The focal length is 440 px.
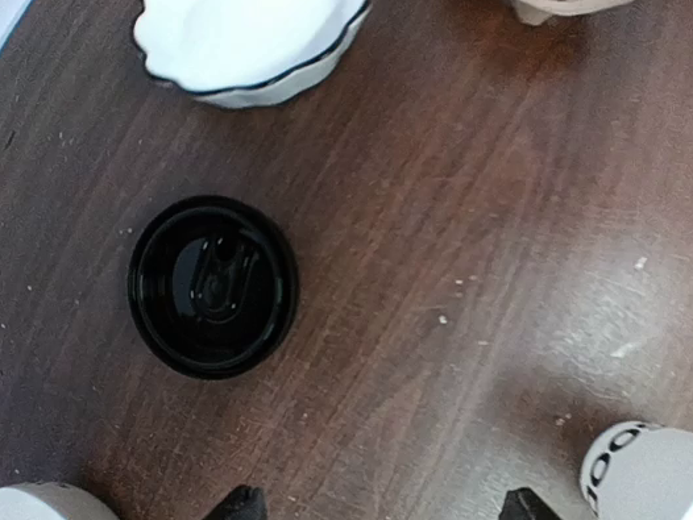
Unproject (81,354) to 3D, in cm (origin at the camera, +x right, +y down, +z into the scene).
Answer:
(-17.2, 5.8, 24.7)

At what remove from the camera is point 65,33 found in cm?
27.5

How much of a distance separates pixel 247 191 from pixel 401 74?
0.112 metres

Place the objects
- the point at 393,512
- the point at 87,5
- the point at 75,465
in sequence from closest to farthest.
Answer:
the point at 393,512, the point at 75,465, the point at 87,5

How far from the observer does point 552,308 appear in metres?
0.223

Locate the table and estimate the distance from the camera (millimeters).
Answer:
[472,217], 232 millimeters

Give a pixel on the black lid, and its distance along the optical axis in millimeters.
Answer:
(215, 285), 224 millimeters

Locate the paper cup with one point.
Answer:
(664, 495)

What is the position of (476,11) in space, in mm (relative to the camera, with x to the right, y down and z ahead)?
(79, -160, 244)

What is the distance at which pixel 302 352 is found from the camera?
9.21 inches

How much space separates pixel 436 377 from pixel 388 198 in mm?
100

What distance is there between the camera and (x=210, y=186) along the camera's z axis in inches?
9.77

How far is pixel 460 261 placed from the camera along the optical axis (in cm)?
23.1

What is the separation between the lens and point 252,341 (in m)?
0.210

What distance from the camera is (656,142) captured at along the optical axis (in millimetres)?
225

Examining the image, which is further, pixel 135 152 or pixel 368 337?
pixel 135 152

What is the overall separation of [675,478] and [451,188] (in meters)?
0.181

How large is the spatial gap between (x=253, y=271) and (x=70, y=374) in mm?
153

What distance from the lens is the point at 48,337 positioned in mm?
251
